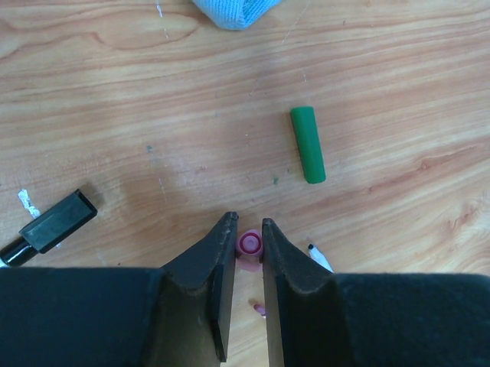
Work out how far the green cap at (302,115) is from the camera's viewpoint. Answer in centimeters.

15cm.

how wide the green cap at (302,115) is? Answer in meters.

0.01m.

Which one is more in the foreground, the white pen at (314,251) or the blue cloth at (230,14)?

The blue cloth.

